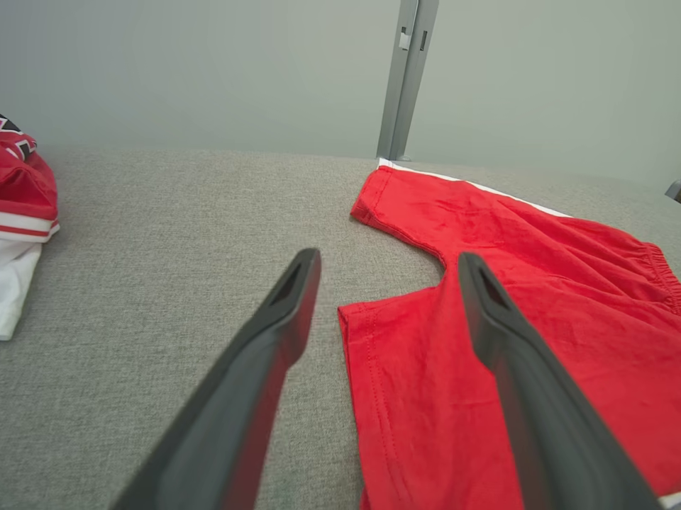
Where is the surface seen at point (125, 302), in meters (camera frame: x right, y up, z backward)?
(-0.135, -0.030, -0.228)

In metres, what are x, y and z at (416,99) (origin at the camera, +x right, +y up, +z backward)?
(0.164, 0.340, -0.722)

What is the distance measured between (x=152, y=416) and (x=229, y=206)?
0.18 meters

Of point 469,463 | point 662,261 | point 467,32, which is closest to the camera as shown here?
point 469,463

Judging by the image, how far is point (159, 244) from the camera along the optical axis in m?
0.27

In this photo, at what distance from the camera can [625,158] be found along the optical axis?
2.932 feet

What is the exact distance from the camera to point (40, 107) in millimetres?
557

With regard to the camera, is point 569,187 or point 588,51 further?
point 588,51

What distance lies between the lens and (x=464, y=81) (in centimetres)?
70.8

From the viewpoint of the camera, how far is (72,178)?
323mm

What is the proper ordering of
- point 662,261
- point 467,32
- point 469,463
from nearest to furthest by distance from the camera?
point 469,463
point 662,261
point 467,32

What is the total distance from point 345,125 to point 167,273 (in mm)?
552

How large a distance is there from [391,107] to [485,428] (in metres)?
0.68

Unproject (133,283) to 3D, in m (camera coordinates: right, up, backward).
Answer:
(-0.136, -0.019, -0.239)

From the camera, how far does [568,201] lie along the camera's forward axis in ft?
1.41

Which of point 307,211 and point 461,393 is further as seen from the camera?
point 307,211

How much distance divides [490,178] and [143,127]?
60.2cm

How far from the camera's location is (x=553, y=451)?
54mm

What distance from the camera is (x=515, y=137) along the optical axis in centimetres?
81.5

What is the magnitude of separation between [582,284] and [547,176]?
0.30 metres

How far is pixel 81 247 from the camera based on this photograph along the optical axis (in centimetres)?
25.9

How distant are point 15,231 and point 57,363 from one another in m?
0.09
